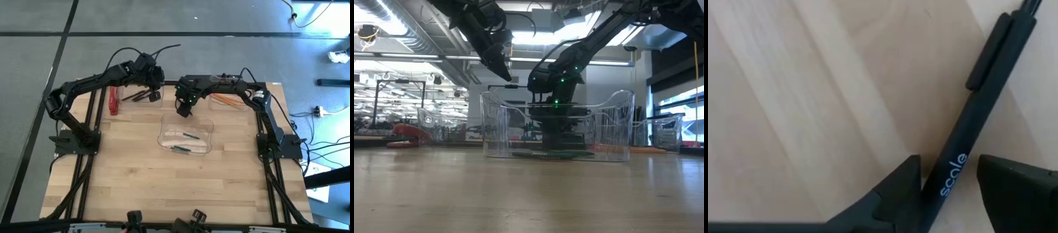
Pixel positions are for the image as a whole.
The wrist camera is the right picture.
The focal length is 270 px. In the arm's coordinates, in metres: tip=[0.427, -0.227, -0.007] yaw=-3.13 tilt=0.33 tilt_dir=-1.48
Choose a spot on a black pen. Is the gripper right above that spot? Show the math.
Black pen: pixel (977, 114)
Going straight down, the gripper lands at: (950, 172)
Gap right in the picture ≈ 0.009 m
Gap up in the picture ≈ 0.024 m
Picture right, in the arm's axes = (cos(yaw), sin(yaw)) = (cos(-3.13), sin(-3.13)) = (-1.000, -0.012)
Picture up, in the arm's axes = (-sin(yaw), cos(yaw)) = (0.012, -1.000)
Move = gap right × picture right + gap up × picture up = 0.009 × (-1.000, -0.012) + 0.024 × (0.012, -1.000) = (-0.009, -0.024) m
Target = tip + move = (0.427, -0.227) + (-0.009, -0.024) = (0.418, -0.251) m
Length of the move = √((-0.009)² + (-0.024)²) = 0.026 m
Lined up (within 0.02 m)? 0.026 ≥ 0.02, so no
